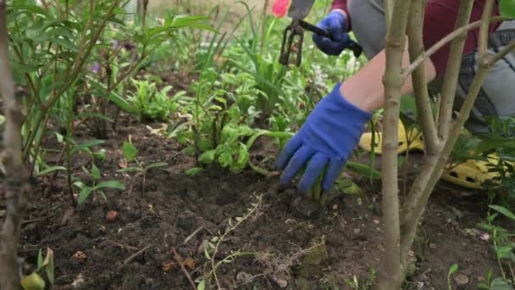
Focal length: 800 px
### Let me know the depth of the blue gardening glove near x=323, y=142.
1.53 metres

### Give me the range from the camera to the green leafy plant near x=139, y=164.
1.56 metres

### Range to the black shear handle?
1.87 metres

### I'd like to know the distance between point x=119, y=242 and the black shear handle near x=329, y=36.
0.78 metres

### Say how far the thin tree branch near x=445, y=42 is from the blue gardening glove near x=323, y=142.
0.45 metres

### How far off is point x=323, y=195 from whoever took this picture?
1.51 metres

### Tell me if the thin tree branch near x=445, y=42 is farther away than point x=155, y=203. Answer yes or no.
no

### How far away does point x=12, y=175 sit from the point where this was shot?
0.93 metres

